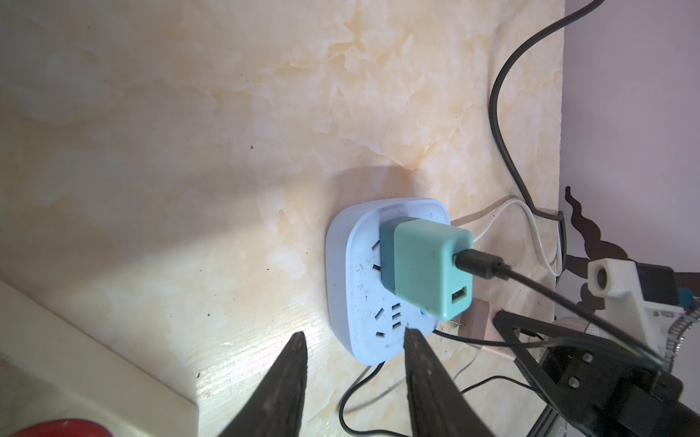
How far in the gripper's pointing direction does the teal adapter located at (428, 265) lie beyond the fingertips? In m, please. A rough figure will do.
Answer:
0.03 metres
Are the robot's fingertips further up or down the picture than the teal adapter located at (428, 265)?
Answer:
Down
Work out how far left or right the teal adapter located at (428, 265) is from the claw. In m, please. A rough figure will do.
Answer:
Right: 0.04 metres
